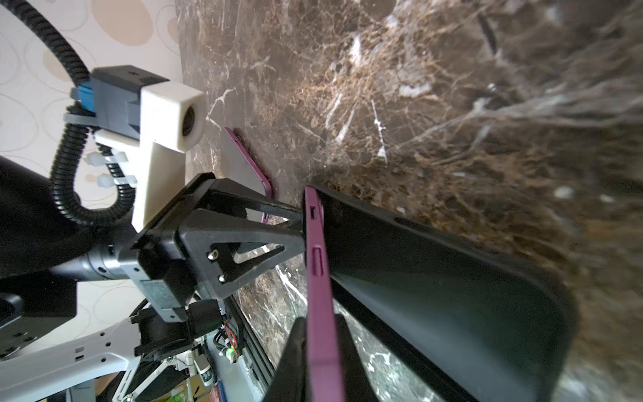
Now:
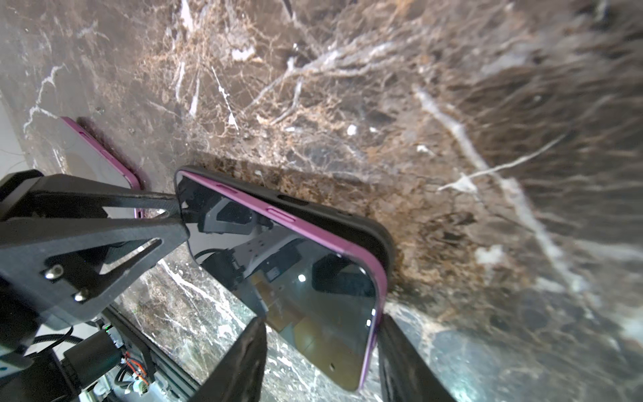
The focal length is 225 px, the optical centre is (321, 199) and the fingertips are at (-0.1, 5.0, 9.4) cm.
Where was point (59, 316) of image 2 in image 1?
[207, 289]
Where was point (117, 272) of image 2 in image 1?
[247, 265]
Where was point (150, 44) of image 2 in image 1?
[312, 76]
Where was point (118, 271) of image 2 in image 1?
[248, 264]
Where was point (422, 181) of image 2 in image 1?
out of view
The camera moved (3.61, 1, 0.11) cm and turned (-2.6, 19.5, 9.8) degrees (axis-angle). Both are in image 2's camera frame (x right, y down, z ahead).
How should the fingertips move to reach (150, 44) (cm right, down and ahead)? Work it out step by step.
In image 1: (312, 76)
Lens distortion: small
Corrected for the turn = (312, 76) rotated by (2.6, -19.5, -9.8) degrees = (205, 61)
Disparity in x = 205 - 150 = 55 px
Pixels from centre = 205 - 321 = -116 px
Depth = (focal length × move right - pixels from centre × move ahead) / disparity = (225 × 3.61 - (-116) × 0.11) / 55 = (812.25 - (-12.76)) / 55 = 825.01 / 55 = 15.0 cm
Right of the camera ≈ -11.4 cm
Down from the camera ≈ -9.7 cm
Offset = (right, down, depth) - fingertips = (-11.4, -9.7, 15.0) - (-0.1, 5.0, 9.4) = (-11.3, -14.7, 5.6) cm
Between the fingers? no
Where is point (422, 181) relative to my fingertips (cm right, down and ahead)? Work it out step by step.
In image 1: out of view, so can't triangulate
Depth by eye ≈ 8.6 cm
Right of the camera = (x - centre x) × depth / focal length = (422 - 321) × 8.6 / 225 = 3.9 cm
Down from the camera = (y - centre y) × depth / focal length = (181 - 199) × 8.6 / 225 = -0.7 cm
Offset = (right, down, depth) - fingertips = (3.9, -0.7, 8.6) - (-0.1, 5.0, 9.4) = (4.0, -5.7, -0.8) cm
Between the fingers? no
